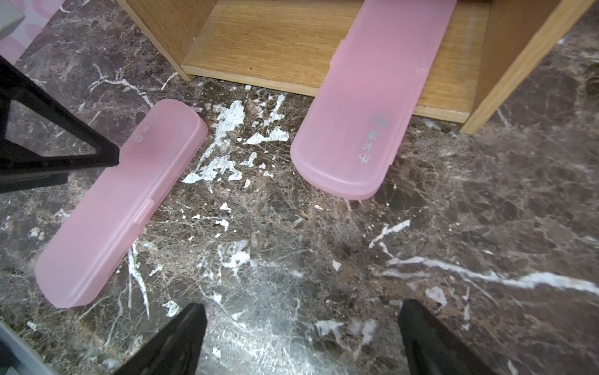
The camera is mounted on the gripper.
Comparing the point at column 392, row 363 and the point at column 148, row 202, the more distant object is the point at column 148, row 202.
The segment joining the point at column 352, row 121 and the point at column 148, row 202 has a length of 209 mm.
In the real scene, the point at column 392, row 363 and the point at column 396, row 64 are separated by 211 mm, point to point.
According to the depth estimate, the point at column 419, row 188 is 185 mm from the camera.
